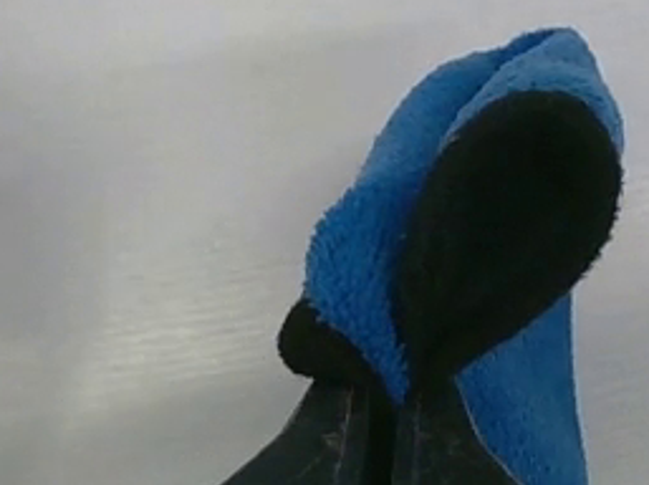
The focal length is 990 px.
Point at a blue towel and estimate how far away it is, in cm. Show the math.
Pixel: (453, 253)
Opposite edges: (309, 259), (573, 285)
Apparent size = √((573 − 309)² + (285 − 259)²) = 265 px
True size ≈ 3.4 cm
Depth = focal length × true size ÷ apparent size = 990 × 3.4 ÷ 265 = 12.7 cm
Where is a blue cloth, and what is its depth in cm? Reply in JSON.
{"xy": [339, 296], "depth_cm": 12.0}
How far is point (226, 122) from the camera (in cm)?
29.5
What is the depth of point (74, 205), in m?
0.289
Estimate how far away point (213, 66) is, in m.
0.296
